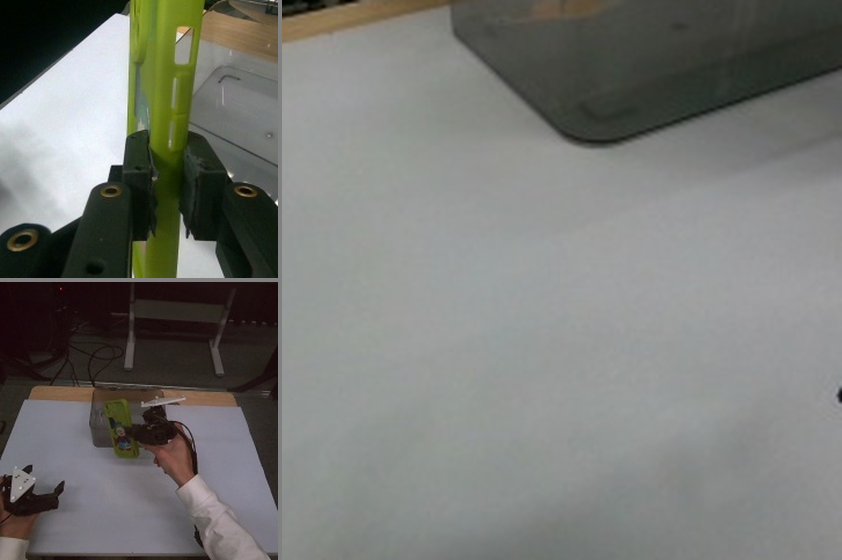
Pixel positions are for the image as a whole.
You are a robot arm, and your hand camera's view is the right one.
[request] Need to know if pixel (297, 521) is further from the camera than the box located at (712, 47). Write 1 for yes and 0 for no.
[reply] 0
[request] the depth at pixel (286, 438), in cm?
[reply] 17.3 cm.
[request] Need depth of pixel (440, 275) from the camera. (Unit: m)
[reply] 0.221 m.
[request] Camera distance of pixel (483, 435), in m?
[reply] 0.177 m.
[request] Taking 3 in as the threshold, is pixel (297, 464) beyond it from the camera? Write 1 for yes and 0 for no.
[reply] 1
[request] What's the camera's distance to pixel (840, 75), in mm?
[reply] 322 mm.
